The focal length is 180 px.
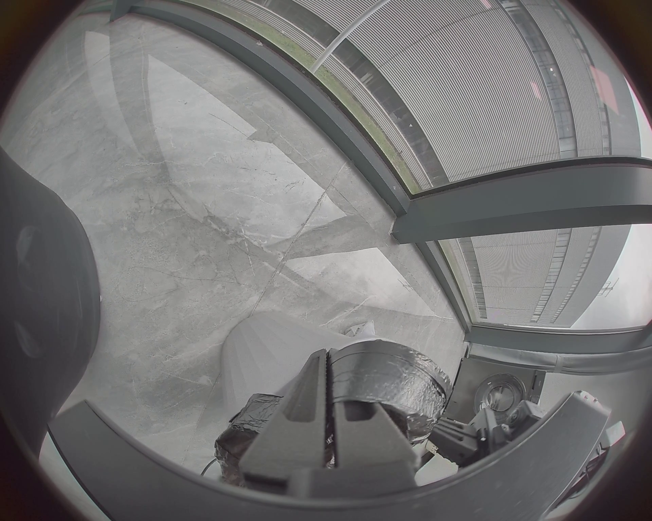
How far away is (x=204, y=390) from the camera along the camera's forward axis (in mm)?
241

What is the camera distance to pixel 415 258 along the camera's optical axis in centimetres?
65.9

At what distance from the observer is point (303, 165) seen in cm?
38.3

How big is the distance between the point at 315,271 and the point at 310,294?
0.054 m

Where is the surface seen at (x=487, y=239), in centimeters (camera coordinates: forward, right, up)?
(52.9, 62.1, 8.4)

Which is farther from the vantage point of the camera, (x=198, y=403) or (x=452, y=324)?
(x=452, y=324)

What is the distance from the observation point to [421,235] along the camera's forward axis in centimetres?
50.7

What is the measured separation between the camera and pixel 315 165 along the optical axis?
402 millimetres

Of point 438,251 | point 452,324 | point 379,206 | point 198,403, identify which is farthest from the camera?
point 452,324

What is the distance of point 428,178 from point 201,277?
65.2 cm

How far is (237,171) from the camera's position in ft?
0.970

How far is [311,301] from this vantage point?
15.20 inches

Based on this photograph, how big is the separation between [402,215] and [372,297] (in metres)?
0.298

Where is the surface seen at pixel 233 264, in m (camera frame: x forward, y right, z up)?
(0.294, -0.166, -0.004)

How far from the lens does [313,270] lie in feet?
1.281

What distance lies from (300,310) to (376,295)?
254 mm

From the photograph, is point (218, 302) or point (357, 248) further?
point (357, 248)

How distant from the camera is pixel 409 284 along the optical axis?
0.630m

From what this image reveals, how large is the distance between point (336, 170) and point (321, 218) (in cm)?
15.2

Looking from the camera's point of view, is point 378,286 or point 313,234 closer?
point 313,234

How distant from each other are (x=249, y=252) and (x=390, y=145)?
0.493 m

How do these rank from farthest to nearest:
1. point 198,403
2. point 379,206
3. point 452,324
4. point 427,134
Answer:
point 452,324 → point 379,206 → point 427,134 → point 198,403

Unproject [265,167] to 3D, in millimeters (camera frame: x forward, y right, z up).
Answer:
(329, -126, 196)
